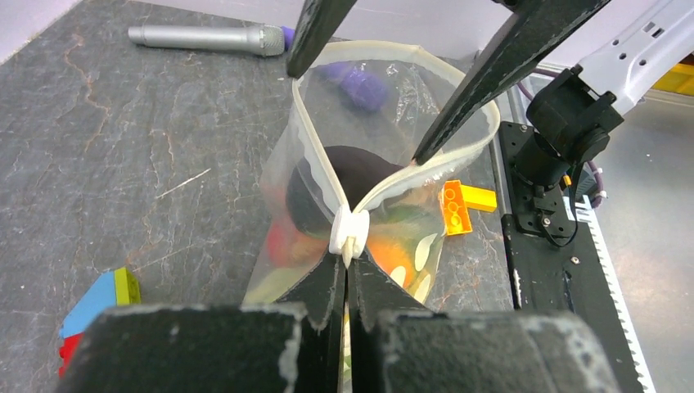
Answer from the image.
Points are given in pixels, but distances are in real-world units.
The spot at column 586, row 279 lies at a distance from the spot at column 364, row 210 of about 40.1 centimeters.
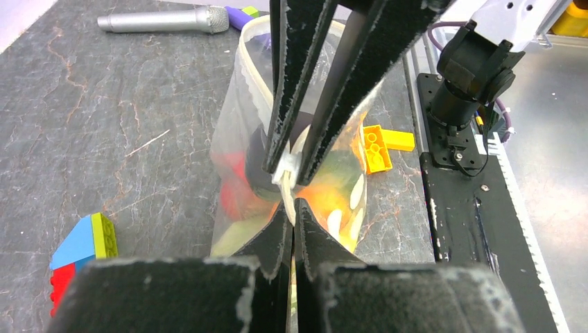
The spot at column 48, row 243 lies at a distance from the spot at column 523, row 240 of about 56.5 centimeters.
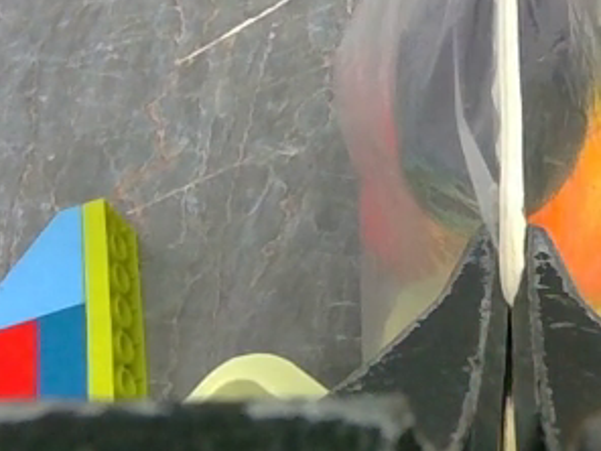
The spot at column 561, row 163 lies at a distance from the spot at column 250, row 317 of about 21.9 centimeters.
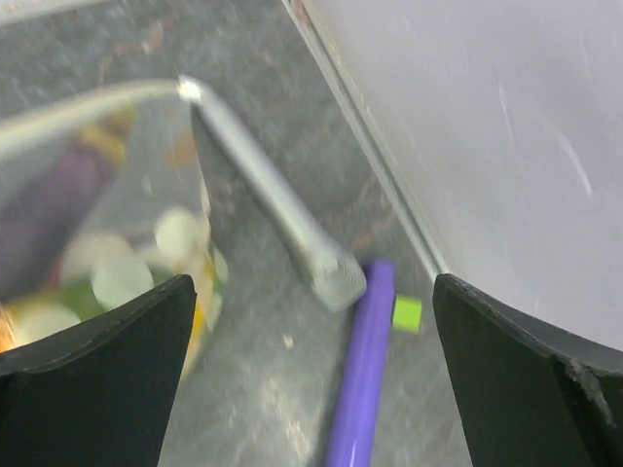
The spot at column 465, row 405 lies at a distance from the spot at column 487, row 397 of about 1.8 centimeters.
